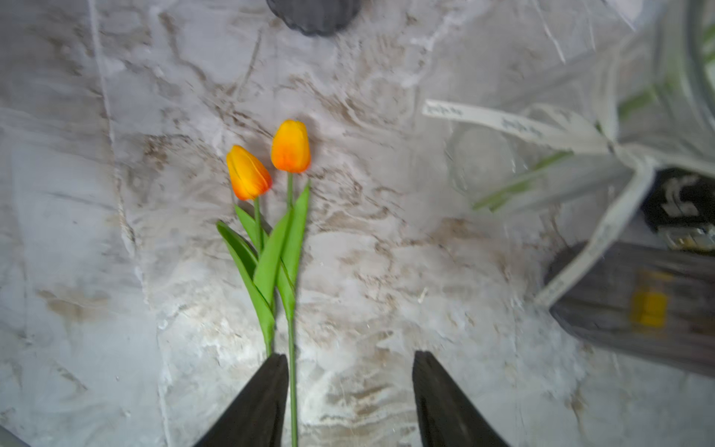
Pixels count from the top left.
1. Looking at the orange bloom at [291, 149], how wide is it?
approximately 3.2 centimetres
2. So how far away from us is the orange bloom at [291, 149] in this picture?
approximately 22.1 centimetres
